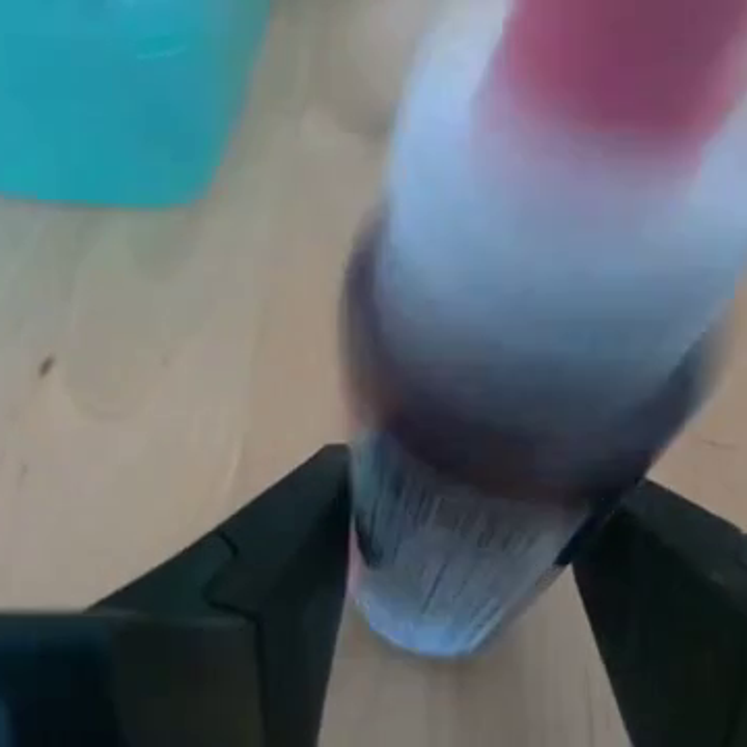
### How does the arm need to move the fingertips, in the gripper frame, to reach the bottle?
Looks like 0.3cm right, 5.3cm up and 5.0cm back.

